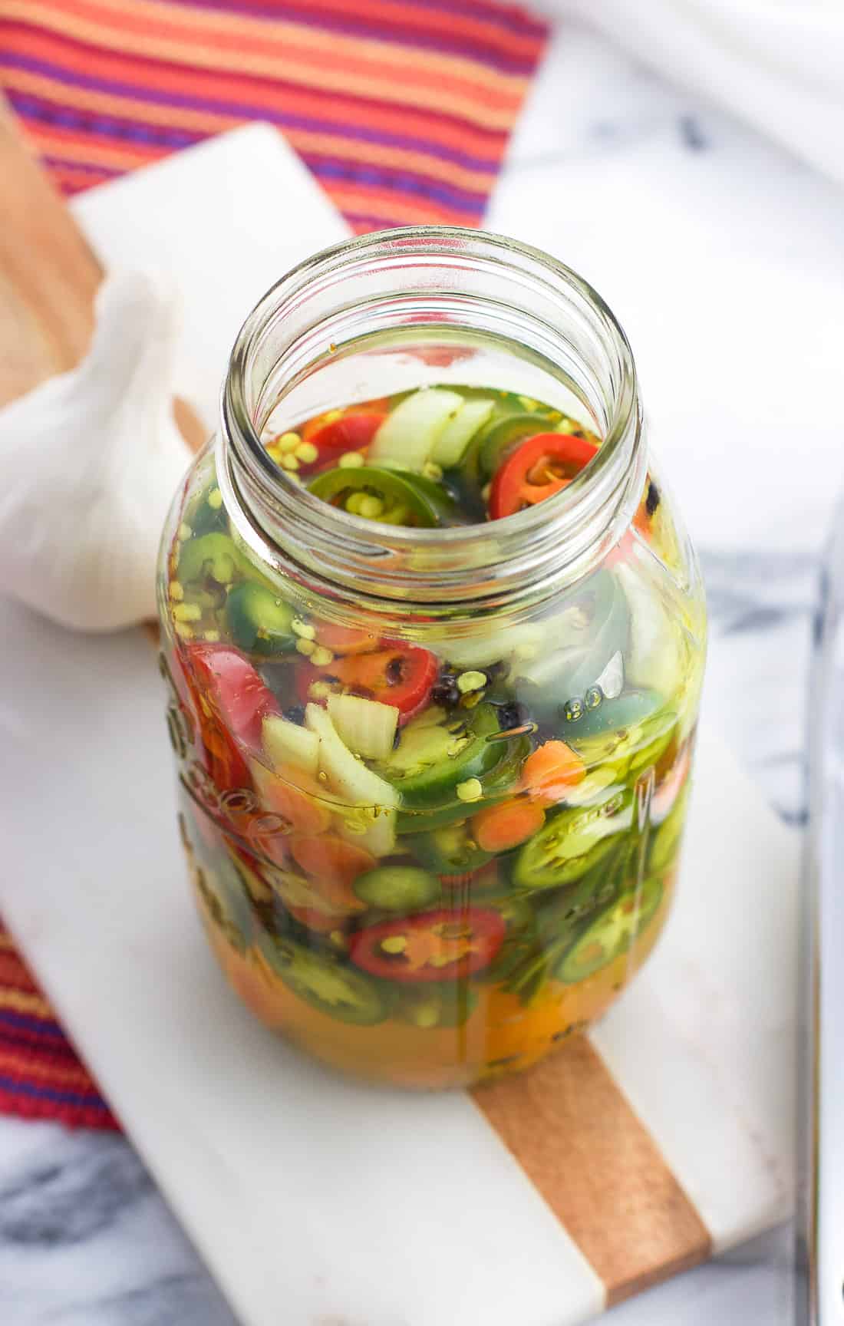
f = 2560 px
Compare the depth of the surface at (423, 1030) and the glass jar at pixel (484, 777); which is closer to the camera? Use a full sentence.
=> Of the surface at (423, 1030) and the glass jar at pixel (484, 777), the camera is closer to the glass jar at pixel (484, 777).
Depth estimate for the green pepper slice at pixel (384, 495), please. Use a full sentence.
=> The distance between the lens and the green pepper slice at pixel (384, 495) is 45.7 cm.
Distance from the glass jar at pixel (484, 777) to the green pepper slice at pixel (384, 495)? Use a full sentence.
=> The distance separating the green pepper slice at pixel (384, 495) and the glass jar at pixel (484, 777) is roughly 6.1 cm.
What's the camera's distance to the jar rim? Tell me briefly.
=> The scene depth at the jar rim is 40.1 cm.
How far back is the surface at (16, 805) relative to the surface at (524, 824), as seen by the camera? Use a full sentence.
=> Taking the surface at (524, 824) as the reference, the surface at (16, 805) is farther away by 12.6 cm.
